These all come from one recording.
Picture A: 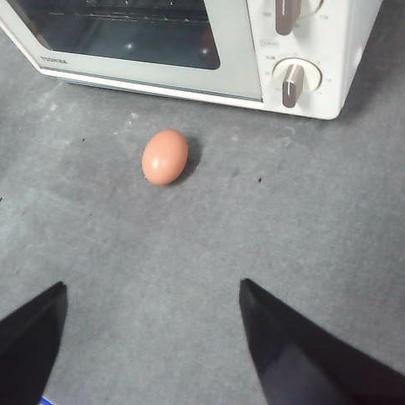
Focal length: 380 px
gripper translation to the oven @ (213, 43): right: 5 cm / up: 8 cm / forward: 23 cm
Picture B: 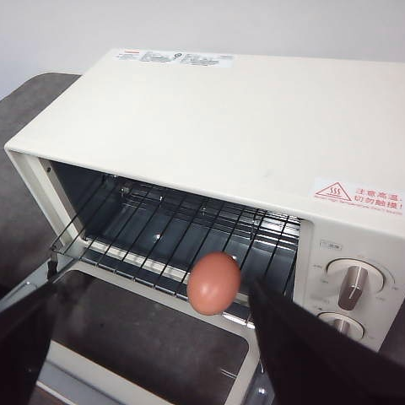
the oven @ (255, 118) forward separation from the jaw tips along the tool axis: 23 cm
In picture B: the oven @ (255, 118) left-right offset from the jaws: right: 9 cm
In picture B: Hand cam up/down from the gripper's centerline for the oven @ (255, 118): up
